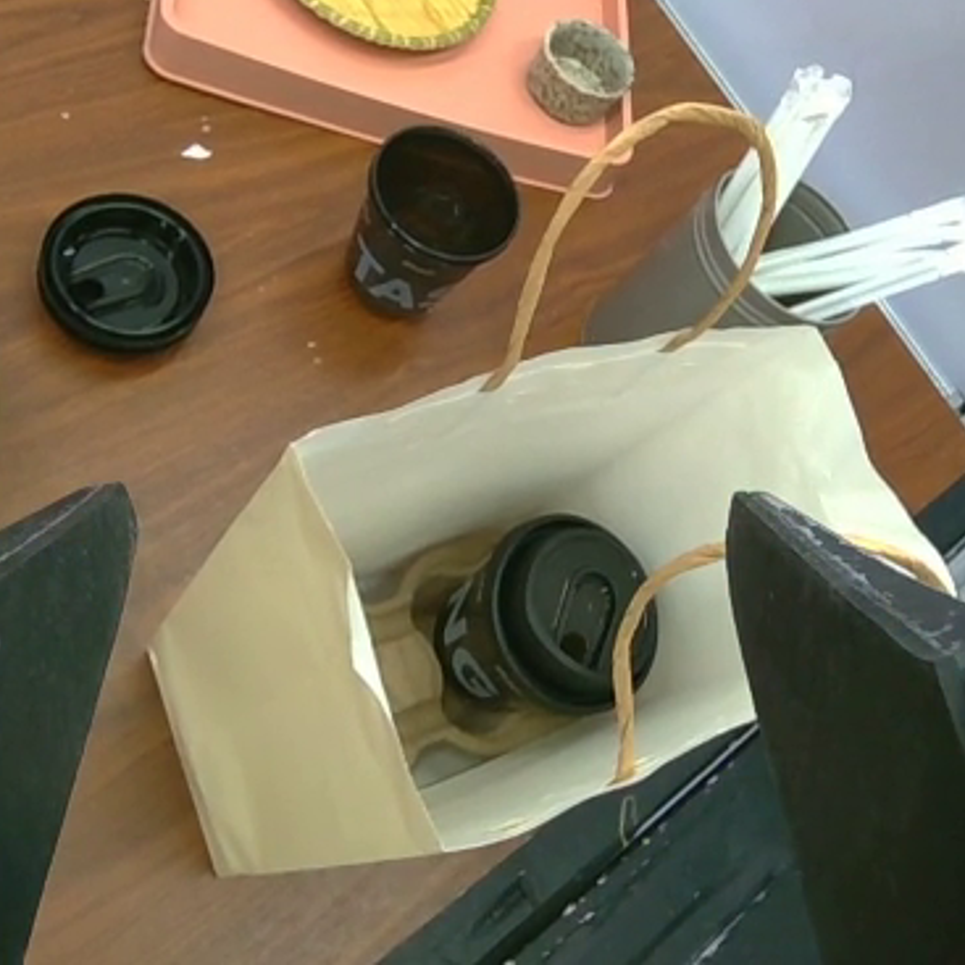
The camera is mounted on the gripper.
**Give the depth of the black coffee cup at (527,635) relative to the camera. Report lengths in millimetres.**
434 millimetres

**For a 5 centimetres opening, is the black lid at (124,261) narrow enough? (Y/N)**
N

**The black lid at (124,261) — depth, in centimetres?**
55.9 centimetres

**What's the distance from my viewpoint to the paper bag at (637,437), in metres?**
0.446 metres

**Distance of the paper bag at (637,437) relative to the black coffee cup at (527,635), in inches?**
3.8 inches

